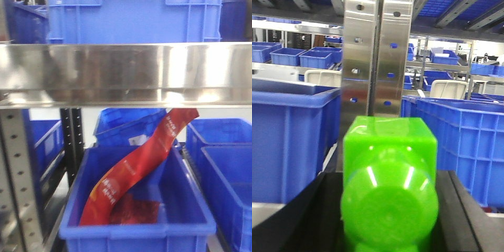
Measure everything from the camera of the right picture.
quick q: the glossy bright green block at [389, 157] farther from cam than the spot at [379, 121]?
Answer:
nope
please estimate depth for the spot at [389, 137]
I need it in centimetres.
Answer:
approximately 8.8 cm
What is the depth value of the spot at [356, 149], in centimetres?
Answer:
approximately 8.8 cm
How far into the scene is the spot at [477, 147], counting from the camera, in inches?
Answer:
approximately 16.3 in
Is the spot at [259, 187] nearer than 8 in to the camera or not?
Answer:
nope
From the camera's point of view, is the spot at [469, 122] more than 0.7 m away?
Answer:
nope
